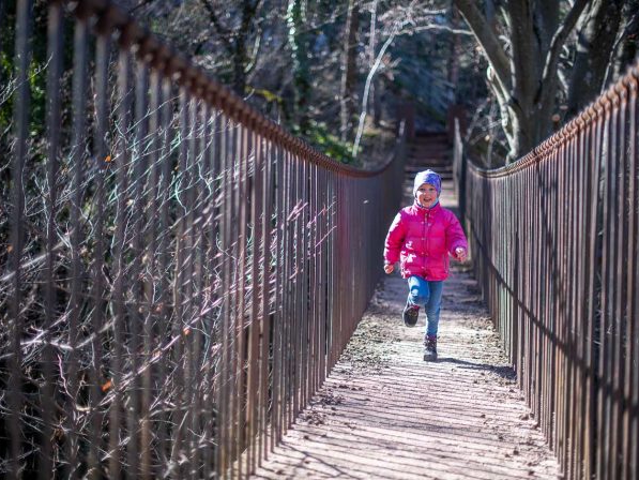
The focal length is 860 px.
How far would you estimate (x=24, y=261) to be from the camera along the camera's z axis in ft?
22.1

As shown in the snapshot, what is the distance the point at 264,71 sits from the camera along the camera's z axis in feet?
69.3

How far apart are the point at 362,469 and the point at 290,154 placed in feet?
5.59

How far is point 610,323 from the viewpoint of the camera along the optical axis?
10.6 ft

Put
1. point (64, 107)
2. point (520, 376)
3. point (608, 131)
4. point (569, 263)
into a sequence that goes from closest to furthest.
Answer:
point (608, 131) → point (569, 263) → point (520, 376) → point (64, 107)

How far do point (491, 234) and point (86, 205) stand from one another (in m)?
4.19

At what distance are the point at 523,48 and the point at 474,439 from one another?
7.71 m

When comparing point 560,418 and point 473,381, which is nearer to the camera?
point 560,418

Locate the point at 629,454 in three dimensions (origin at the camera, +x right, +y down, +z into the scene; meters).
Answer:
(1.06, 0.74, 2.94)

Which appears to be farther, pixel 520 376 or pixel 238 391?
pixel 520 376

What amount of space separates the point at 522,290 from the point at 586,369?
2377 mm

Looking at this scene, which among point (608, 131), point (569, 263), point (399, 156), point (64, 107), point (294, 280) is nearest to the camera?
point (608, 131)

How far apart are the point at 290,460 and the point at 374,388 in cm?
181

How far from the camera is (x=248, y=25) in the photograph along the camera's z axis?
50.0ft

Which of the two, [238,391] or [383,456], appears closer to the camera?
[238,391]

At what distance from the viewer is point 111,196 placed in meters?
7.40

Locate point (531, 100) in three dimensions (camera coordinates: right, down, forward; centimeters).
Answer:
(281, -185, 1136)

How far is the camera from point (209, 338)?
3892 mm

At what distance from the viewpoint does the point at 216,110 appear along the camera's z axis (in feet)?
10.5

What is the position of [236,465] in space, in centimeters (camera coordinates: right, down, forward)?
(-37, 100, 379)

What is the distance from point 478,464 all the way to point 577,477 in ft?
2.15

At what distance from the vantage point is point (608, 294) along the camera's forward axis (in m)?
3.39

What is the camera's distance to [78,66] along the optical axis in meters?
2.15
